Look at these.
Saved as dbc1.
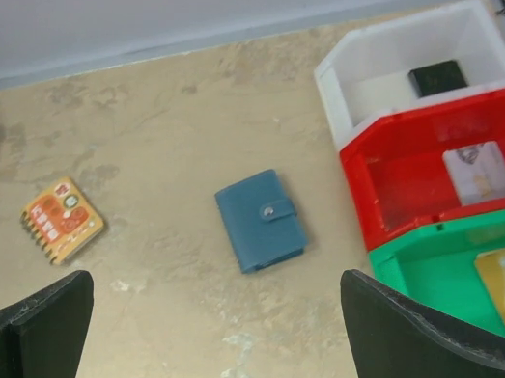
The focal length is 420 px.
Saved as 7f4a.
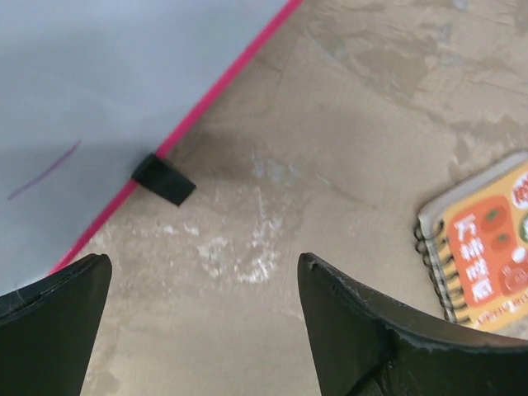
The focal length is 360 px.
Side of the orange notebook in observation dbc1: left.
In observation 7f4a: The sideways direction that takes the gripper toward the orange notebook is right.
